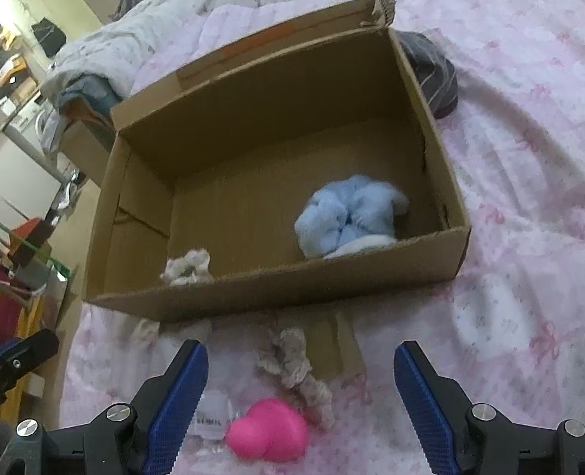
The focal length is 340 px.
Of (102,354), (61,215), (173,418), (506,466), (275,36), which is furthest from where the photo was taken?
(61,215)

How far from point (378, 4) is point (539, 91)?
0.191 metres

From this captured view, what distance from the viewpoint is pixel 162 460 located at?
0.067 metres

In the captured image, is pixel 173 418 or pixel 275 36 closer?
pixel 173 418

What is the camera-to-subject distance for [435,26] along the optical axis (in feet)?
1.369

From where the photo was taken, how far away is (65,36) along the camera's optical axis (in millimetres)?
2269

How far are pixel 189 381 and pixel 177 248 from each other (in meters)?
0.272

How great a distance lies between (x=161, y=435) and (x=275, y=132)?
1.016ft

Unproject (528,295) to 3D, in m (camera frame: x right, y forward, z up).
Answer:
(0.151, 0.174, -0.035)

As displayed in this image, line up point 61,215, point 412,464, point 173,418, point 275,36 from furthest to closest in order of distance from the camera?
point 61,215 > point 275,36 > point 412,464 > point 173,418

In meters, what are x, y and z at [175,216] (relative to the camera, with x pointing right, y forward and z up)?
(-0.135, 0.370, 0.026)

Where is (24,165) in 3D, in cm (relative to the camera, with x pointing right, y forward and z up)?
(-217.8, 203.6, 63.3)

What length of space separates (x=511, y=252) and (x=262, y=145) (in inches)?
10.36

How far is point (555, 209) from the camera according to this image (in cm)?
21.3

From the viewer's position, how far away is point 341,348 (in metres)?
0.202

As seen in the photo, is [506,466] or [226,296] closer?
[506,466]

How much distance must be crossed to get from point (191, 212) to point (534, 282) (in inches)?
13.07

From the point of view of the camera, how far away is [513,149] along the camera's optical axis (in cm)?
25.6

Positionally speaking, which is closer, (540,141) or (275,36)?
(540,141)

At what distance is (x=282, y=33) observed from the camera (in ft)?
1.273

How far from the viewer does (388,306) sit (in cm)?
22.2

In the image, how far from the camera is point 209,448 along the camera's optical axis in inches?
8.27

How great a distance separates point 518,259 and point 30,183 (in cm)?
299.4
